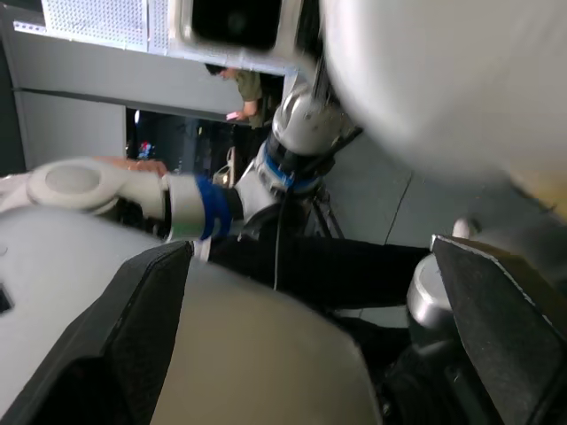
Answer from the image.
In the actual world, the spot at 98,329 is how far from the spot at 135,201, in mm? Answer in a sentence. distance from the spot at 98,329 to the spot at 135,201 is roughly 267 millimeters
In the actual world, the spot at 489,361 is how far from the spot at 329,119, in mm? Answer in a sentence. distance from the spot at 489,361 to the spot at 329,119 is roughly 217 millimeters
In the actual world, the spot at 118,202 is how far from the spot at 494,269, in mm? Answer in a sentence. distance from the spot at 118,202 to the spot at 494,269 is roughly 297 millimeters
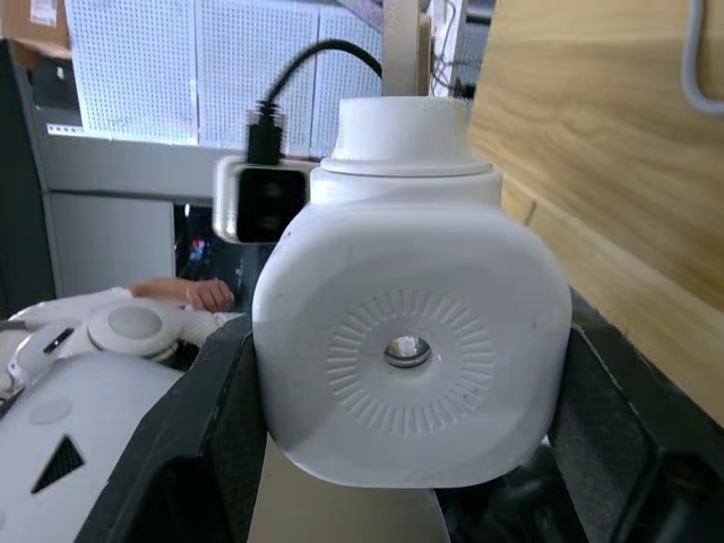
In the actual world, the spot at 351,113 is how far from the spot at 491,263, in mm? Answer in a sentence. distance from the spot at 351,113 to the spot at 491,263 is roughly 37 millimeters
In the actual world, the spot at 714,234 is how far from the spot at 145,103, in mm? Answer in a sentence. distance from the spot at 714,234 to the spot at 145,103 is roughly 1518 millimeters
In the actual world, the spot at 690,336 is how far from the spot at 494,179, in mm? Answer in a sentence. distance from the spot at 690,336 to the spot at 494,179 is roughly 253 millimeters
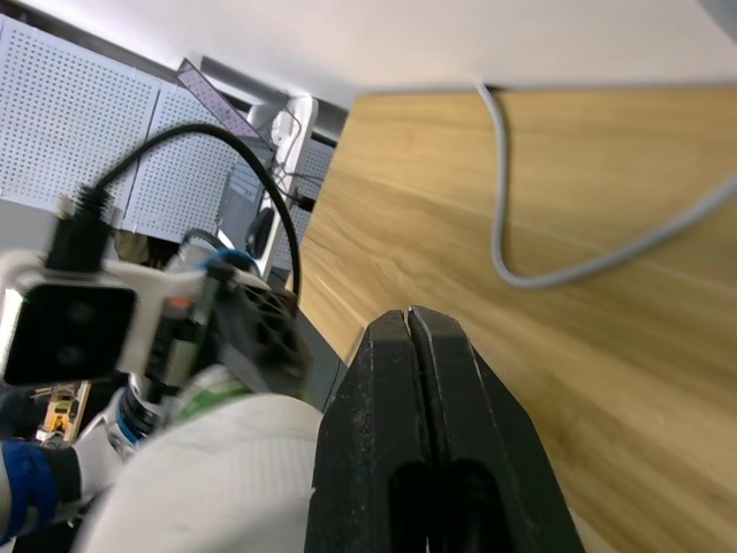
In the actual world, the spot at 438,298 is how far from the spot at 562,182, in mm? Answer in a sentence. distance from the spot at 438,298 to the spot at 562,182 is roughly 136 millimeters
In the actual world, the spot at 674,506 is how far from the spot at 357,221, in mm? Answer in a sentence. distance from the spot at 674,506 to the spot at 357,221 is roughly 420 millimeters
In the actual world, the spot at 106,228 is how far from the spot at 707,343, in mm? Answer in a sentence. distance from the spot at 106,228 to the spot at 707,343 is roughly 276 millimeters
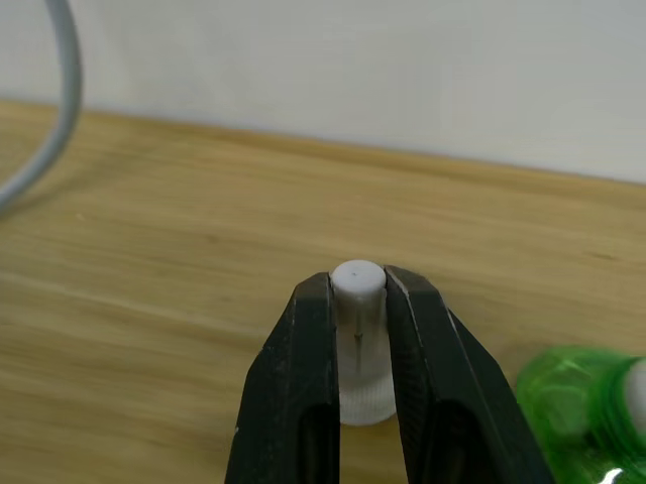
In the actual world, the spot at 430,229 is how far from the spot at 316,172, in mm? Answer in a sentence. distance from the spot at 430,229 to the spot at 316,172 is roughly 56 millimeters
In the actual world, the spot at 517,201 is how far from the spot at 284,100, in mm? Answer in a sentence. distance from the spot at 517,201 to the spot at 284,100 is roughly 112 millimeters
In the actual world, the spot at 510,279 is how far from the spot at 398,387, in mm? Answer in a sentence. distance from the spot at 510,279 to the spot at 398,387 is roughly 80 millimeters
